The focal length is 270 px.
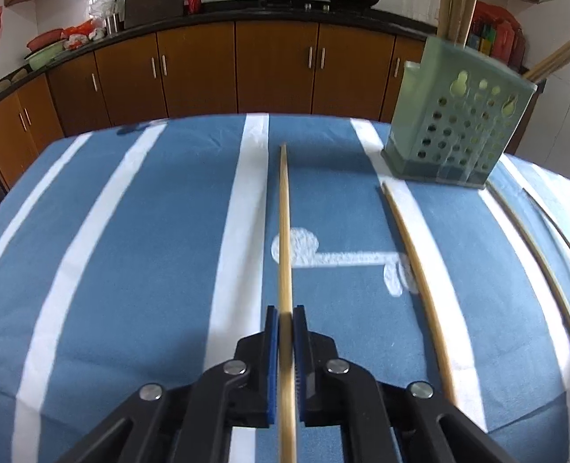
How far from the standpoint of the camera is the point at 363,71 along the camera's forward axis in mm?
1140

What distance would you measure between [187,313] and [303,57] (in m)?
1.301

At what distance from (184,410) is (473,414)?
0.501 ft

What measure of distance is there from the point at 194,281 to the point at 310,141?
0.646 feet

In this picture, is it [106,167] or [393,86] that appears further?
[393,86]

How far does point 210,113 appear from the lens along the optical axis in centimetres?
129.6

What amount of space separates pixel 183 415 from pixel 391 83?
1.502 m

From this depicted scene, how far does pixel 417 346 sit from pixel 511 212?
0.719 feet

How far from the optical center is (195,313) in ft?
0.474

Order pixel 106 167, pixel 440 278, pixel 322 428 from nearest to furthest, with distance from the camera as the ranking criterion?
pixel 322 428 < pixel 440 278 < pixel 106 167

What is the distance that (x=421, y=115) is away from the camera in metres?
0.196

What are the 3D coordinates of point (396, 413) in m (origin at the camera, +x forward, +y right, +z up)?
(0.062, 0.033, -0.053)

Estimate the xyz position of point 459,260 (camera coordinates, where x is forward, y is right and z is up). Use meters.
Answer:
(0.180, 0.136, -0.021)

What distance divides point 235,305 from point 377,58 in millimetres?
1383

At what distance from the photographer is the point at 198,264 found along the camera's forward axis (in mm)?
168

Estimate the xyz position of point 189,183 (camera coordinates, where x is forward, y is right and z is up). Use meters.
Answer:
(0.225, -0.083, 0.042)

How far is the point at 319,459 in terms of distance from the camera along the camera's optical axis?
0.304 feet

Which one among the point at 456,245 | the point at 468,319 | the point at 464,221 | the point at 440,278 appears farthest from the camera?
the point at 464,221

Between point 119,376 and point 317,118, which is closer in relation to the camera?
point 119,376

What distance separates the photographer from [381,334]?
140mm

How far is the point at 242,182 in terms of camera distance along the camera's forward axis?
0.228 m

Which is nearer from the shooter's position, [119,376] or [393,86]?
[119,376]

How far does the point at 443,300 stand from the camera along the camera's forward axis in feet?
0.512
